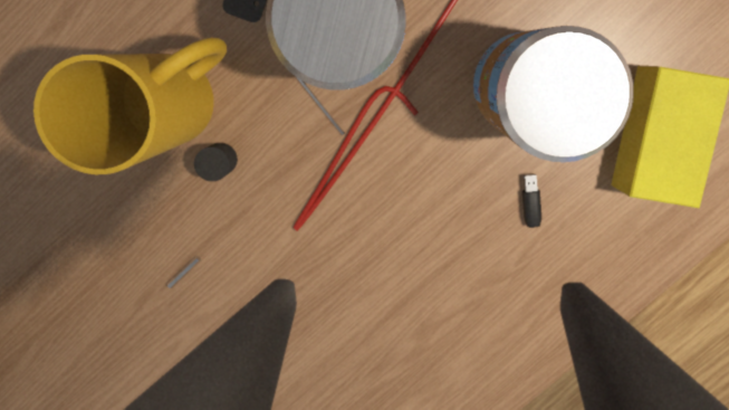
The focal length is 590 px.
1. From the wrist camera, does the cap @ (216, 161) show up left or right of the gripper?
left
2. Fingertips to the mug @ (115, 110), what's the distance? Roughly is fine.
34 cm
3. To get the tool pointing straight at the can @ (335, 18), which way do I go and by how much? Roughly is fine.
left 5 cm / up 3 cm
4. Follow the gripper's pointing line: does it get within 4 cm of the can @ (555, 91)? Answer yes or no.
no
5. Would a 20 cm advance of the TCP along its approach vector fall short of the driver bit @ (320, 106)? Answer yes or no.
yes
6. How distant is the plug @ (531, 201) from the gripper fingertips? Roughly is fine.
29 cm
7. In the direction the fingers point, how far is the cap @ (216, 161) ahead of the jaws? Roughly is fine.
24 cm
